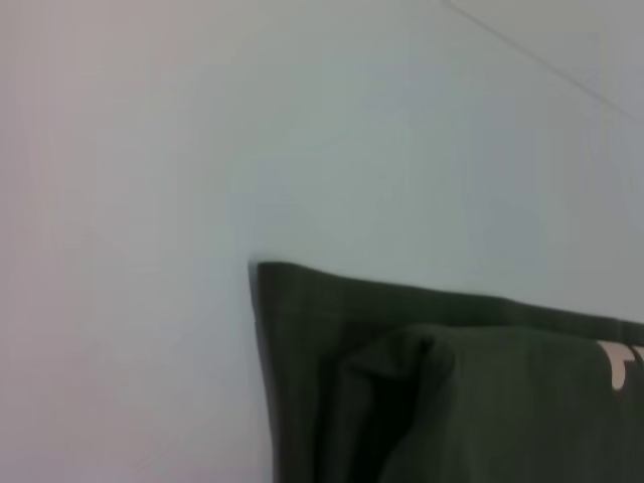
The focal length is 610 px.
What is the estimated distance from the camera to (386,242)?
0.893 ft

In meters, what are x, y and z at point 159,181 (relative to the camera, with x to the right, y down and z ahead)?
(-0.055, -0.022, 0.216)

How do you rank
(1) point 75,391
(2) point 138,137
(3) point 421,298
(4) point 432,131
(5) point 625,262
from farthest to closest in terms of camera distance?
(5) point 625,262 > (4) point 432,131 > (3) point 421,298 > (2) point 138,137 > (1) point 75,391

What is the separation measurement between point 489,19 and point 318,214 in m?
0.225

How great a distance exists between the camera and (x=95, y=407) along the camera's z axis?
0.585 ft

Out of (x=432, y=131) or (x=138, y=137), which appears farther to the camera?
(x=432, y=131)

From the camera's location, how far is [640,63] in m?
0.531

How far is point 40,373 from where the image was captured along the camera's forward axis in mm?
173

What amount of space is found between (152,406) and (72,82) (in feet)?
0.365

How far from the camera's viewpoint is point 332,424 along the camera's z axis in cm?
21.5

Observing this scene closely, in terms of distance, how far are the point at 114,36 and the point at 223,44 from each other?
0.154 ft

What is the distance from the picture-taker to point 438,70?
34.3 centimetres

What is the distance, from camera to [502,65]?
15.28 inches

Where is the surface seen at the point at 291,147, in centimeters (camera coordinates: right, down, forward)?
(-1.0, -4.1, 25.8)

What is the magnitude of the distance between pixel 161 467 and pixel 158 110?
0.124 metres

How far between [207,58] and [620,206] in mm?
303

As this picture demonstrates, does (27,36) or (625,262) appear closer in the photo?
(27,36)

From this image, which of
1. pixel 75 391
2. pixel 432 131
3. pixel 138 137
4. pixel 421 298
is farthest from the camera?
pixel 432 131

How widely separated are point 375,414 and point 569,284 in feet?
0.581

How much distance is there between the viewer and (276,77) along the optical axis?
26.7 cm

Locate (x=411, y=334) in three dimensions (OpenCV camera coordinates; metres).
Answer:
(0.034, 0.032, 0.219)

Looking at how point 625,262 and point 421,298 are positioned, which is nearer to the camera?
point 421,298

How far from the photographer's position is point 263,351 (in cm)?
21.6
